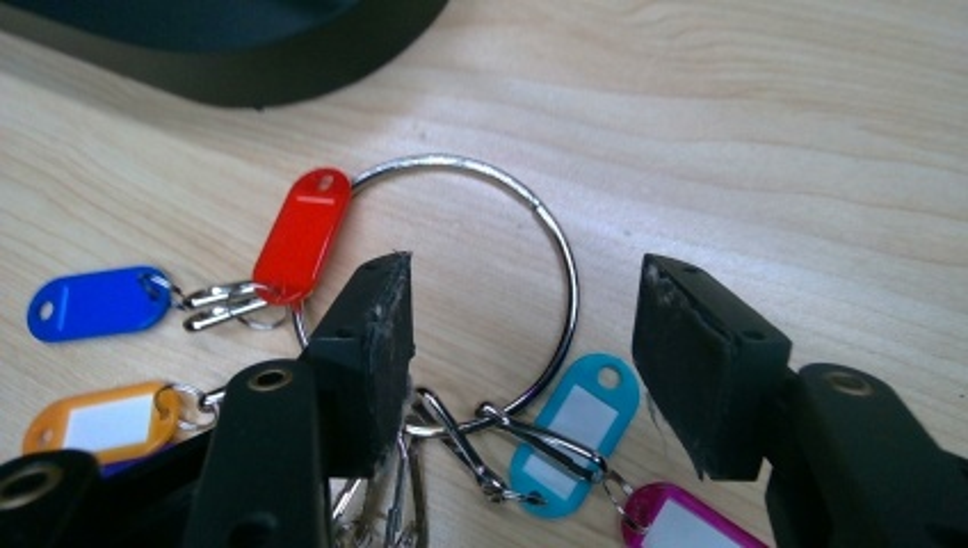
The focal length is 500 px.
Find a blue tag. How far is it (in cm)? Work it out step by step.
Location: (113, 302)
Edge pixels: (94, 272), (103, 333)
Apparent size = √((103 − 94)² + (333 − 272)²) = 62 px
Physical size ≈ 2.0 cm
Depth = focal length × physical size ÷ apparent size = 500 × 2.0 ÷ 62 = 16.1 cm
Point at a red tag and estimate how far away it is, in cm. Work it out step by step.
Location: (318, 199)
Edge pixels: (274, 301), (331, 169)
Apparent size = √((331 − 274)² + (301 − 169)²) = 144 px
Physical size ≈ 4.6 cm
Depth = focal length × physical size ÷ apparent size = 500 × 4.6 ÷ 144 = 16.0 cm
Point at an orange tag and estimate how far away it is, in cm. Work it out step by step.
Location: (115, 423)
Edge pixels: (95, 394), (108, 461)
Apparent size = √((108 − 95)² + (461 − 394)²) = 68 px
Physical size ≈ 2.1 cm
Depth = focal length × physical size ÷ apparent size = 500 × 2.1 ÷ 68 = 15.4 cm
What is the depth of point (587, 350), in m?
0.144
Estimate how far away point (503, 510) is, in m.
0.135
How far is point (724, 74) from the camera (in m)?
0.164
